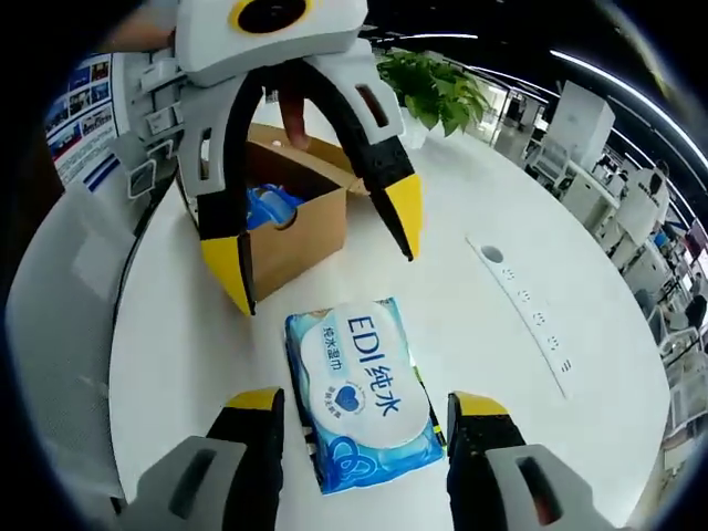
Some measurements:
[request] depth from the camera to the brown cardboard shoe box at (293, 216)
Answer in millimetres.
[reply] The camera is 210 millimetres from the brown cardboard shoe box at (293, 216).
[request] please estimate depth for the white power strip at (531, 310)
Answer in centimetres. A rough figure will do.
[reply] That's 28 centimetres.
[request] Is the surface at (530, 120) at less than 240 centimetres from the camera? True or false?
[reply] false
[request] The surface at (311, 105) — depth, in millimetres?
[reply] Somewhere near 985 millimetres.
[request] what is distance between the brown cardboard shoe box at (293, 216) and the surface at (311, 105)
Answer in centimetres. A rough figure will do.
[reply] Around 123 centimetres.
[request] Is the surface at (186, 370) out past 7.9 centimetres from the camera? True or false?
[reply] true
